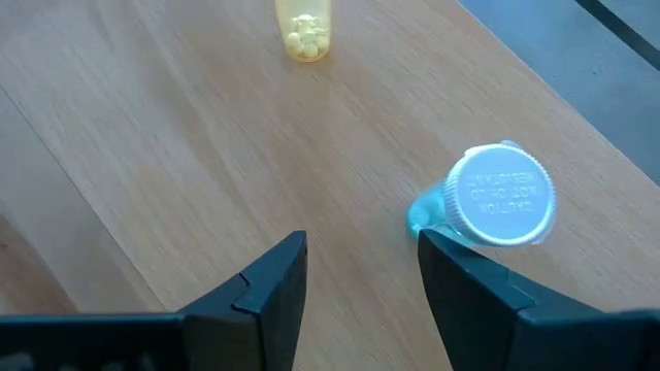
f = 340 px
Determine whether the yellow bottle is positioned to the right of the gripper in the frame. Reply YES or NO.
NO

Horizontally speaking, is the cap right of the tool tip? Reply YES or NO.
YES

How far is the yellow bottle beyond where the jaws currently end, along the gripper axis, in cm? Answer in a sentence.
Looking down the gripper's axis, the fingertips are behind the yellow bottle by 7.3 cm.

